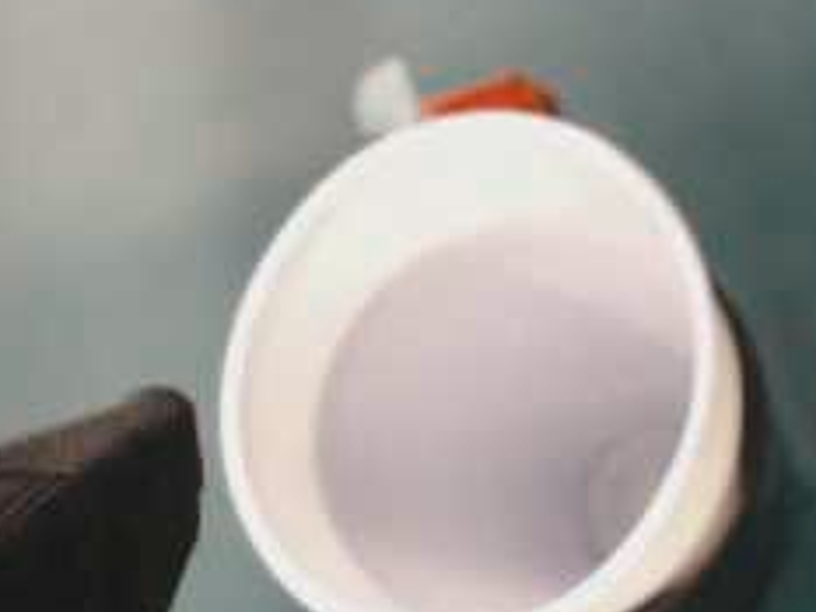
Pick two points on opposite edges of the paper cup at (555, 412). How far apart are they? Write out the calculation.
True size ≈ 8.2 cm
Opposite edges: (244, 304), (753, 481)
Size in pixels = √((753 - 244)² + (481 - 304)²) = 539 px
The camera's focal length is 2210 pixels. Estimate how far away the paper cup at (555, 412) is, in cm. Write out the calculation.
Depth = focal length · true size / size in pixels = 2210 · 8.2 / 539 = 33.6 cm
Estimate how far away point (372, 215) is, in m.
0.34
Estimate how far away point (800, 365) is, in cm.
40.6
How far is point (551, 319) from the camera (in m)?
0.37
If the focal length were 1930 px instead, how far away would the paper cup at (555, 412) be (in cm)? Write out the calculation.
Depth = focal length · true size / size in pixels = 1930 · 8.2 / 539 = 29.4 cm
